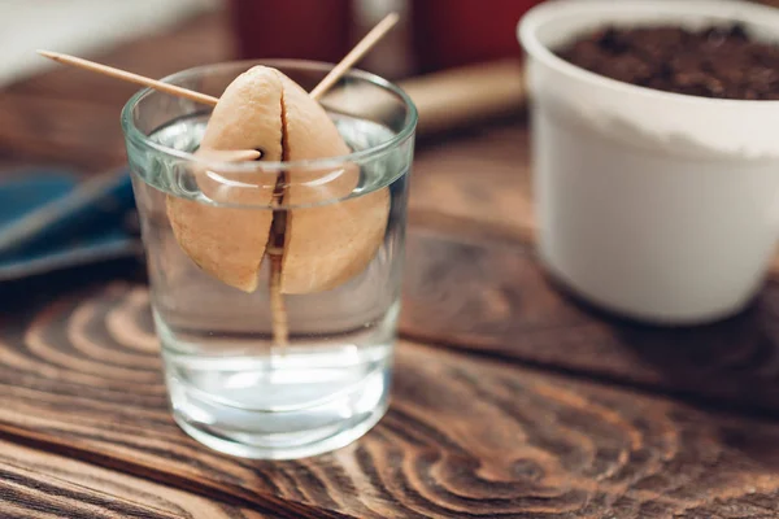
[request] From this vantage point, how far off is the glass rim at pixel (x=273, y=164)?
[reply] I'd estimate 0.274 m.
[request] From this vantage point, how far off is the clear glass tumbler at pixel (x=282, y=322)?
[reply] I'd estimate 0.309 m.
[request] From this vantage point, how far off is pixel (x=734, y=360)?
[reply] I'd estimate 0.354 m.
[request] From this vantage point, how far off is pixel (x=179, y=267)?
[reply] I'd estimate 0.306 m.
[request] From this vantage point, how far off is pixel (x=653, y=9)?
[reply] I'd estimate 0.408 m.
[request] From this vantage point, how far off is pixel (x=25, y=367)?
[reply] I'd estimate 0.338 m.
